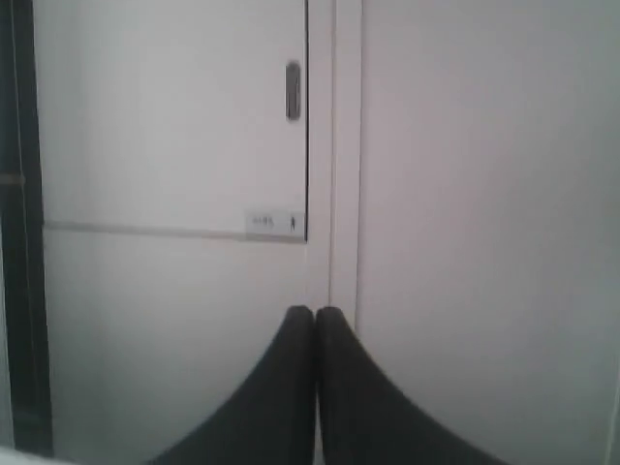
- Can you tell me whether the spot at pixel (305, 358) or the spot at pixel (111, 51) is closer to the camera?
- The spot at pixel (305, 358).
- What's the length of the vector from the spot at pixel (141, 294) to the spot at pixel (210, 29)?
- 577 millimeters.
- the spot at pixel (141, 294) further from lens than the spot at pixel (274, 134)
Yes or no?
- Yes.
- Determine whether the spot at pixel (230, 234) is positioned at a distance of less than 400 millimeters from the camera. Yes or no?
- No.
